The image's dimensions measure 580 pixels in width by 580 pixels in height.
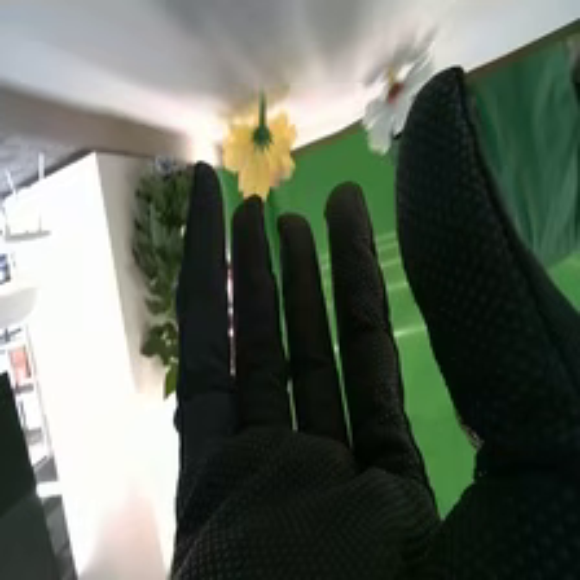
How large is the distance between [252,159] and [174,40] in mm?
69

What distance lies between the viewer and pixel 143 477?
269.6 centimetres

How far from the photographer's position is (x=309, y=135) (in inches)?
10.46

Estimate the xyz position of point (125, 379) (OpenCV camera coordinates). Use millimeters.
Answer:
(-1511, 463, 2627)

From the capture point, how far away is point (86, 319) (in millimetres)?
2620

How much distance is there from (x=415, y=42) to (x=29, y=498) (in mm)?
849

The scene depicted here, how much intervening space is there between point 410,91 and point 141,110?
5.93 inches

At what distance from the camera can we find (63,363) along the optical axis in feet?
8.816

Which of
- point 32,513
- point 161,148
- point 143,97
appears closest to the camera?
point 143,97

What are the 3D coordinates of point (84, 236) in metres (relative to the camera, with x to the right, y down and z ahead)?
(-1.833, -0.254, 2.548)

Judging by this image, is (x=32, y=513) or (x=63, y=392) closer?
(x=32, y=513)

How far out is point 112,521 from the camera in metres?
2.781

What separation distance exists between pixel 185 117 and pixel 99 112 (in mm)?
40

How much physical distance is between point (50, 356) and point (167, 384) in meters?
1.028

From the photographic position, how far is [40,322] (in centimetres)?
267.7

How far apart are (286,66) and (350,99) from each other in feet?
0.292

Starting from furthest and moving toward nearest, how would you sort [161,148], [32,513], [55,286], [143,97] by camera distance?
[55,286] → [32,513] → [161,148] → [143,97]

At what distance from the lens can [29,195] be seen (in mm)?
2569

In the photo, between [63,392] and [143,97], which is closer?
[143,97]

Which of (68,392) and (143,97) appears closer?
(143,97)

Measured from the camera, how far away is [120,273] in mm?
2589

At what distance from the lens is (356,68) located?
165 mm

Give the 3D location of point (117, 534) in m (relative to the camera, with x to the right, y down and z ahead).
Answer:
(-1.683, 1.334, 2.787)
